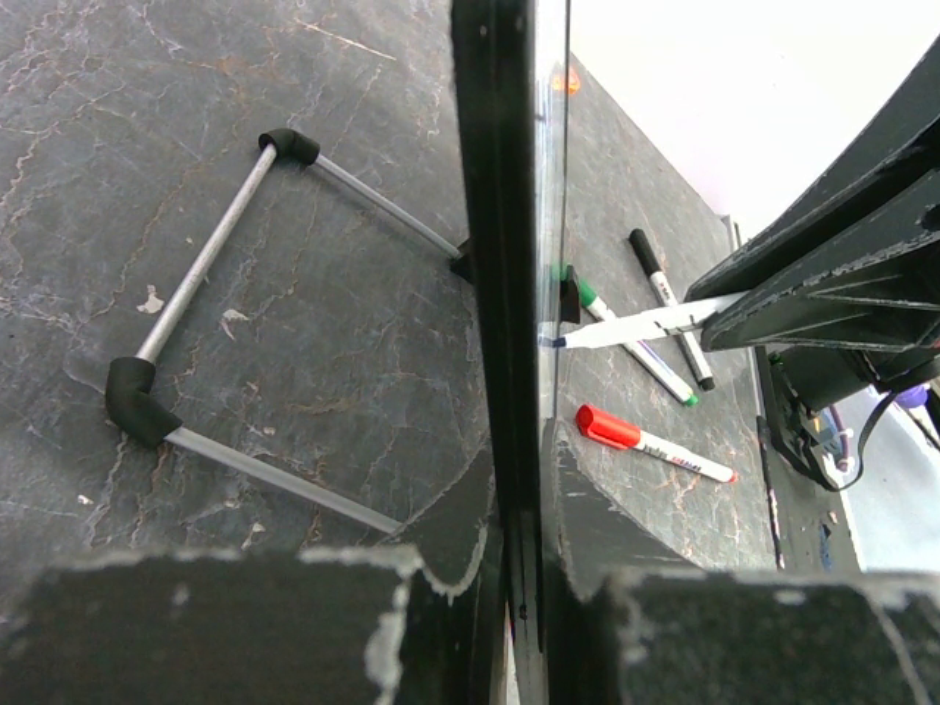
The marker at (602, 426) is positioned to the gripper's right.
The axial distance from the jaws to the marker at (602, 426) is 9.6cm.
